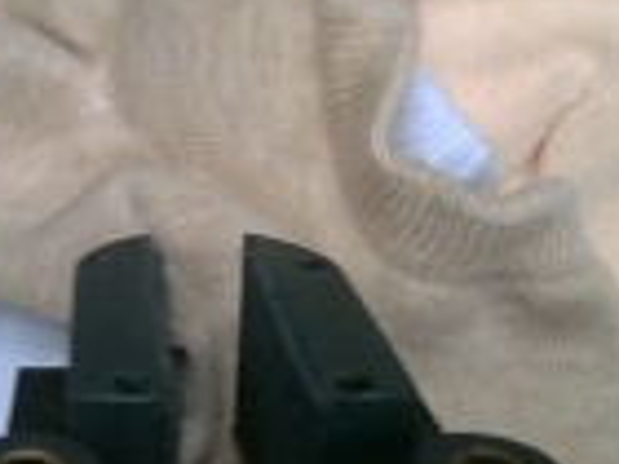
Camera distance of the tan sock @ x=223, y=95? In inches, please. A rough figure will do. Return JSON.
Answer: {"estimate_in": 5}
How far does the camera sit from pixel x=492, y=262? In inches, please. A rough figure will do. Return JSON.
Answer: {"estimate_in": 4}
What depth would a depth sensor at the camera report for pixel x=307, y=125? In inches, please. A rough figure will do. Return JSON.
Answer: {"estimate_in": 5}
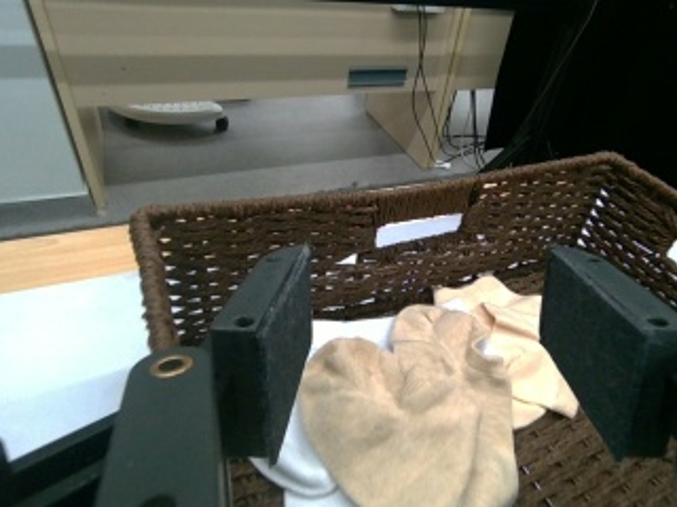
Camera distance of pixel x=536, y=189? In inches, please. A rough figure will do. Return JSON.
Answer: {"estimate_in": 15}
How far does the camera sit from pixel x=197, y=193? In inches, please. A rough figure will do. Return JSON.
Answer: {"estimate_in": 61}
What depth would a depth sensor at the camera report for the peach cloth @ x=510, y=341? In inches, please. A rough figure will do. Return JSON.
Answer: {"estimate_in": 13}
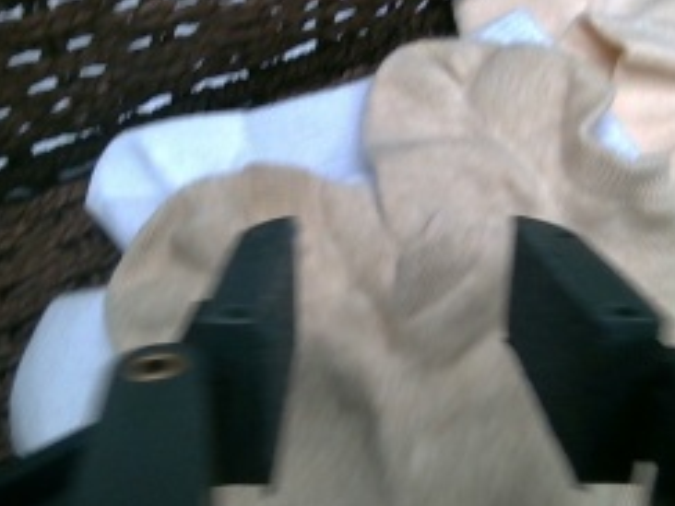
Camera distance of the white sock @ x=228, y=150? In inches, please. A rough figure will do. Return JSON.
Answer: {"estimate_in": 7}
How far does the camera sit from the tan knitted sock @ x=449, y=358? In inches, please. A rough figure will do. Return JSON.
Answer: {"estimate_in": 5}
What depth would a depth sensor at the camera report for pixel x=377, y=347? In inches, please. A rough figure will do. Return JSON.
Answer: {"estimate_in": 5}
